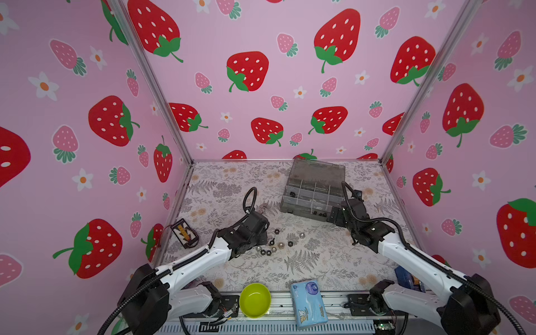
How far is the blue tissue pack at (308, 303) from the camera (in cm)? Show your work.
Real size: about 10.6 cm
Opposite edges: (293, 307), (322, 299)
Size in pixels = sqrt((322 - 293)^2 + (307 - 299)^2) = 30 px
Focal length: about 200 px
Depth = focal length * real size / size in pixels = 200 * 10.6 / 30 = 70.7 cm
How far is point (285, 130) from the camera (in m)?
1.11
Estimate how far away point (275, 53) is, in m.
0.83
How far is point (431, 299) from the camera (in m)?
0.51
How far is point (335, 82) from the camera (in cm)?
92.0
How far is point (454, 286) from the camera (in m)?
0.42
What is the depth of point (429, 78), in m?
0.87
